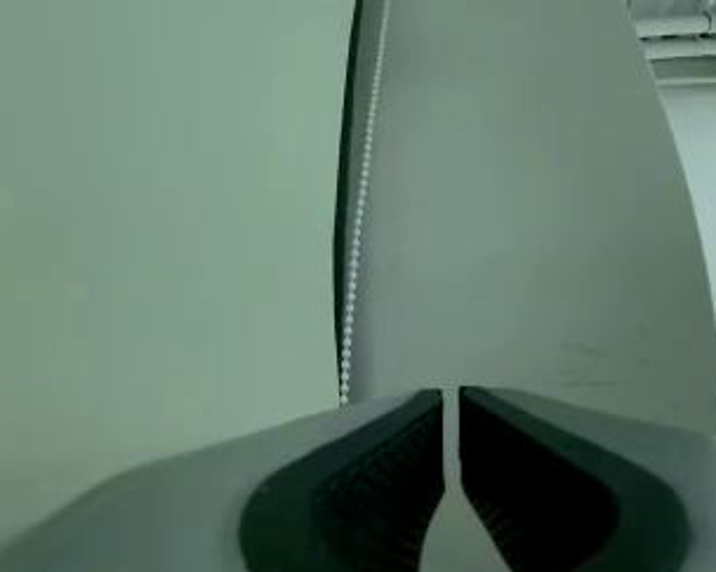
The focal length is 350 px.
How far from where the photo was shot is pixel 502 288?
194 mm

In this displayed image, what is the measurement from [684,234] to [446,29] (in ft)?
0.755

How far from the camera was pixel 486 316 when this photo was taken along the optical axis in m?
0.197

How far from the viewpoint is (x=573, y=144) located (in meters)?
0.181

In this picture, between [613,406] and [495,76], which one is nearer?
[613,406]

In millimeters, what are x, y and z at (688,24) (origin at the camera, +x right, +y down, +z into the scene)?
(1415, -1117, 857)

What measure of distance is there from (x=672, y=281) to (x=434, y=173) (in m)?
0.161

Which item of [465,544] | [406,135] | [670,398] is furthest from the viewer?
[406,135]

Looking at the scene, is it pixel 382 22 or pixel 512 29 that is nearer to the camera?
pixel 512 29

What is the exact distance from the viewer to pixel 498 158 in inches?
7.96

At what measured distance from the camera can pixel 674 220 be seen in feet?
0.494

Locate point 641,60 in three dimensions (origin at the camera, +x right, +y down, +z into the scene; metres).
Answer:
(0.189, -0.151, 0.160)

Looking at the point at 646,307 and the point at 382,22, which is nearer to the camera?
the point at 646,307

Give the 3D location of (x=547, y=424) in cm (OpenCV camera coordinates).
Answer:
(4.1, 3.3, 7.1)

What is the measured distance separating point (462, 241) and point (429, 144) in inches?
2.86

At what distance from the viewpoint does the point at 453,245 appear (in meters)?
0.210

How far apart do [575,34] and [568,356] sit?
0.743ft

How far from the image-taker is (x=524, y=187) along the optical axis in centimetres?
19.3

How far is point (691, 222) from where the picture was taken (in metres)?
0.146

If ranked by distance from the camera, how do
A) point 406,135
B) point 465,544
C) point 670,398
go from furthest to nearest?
1. point 406,135
2. point 465,544
3. point 670,398

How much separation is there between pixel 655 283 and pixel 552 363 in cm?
7.5

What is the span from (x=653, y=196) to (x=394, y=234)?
164mm

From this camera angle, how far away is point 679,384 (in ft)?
0.473
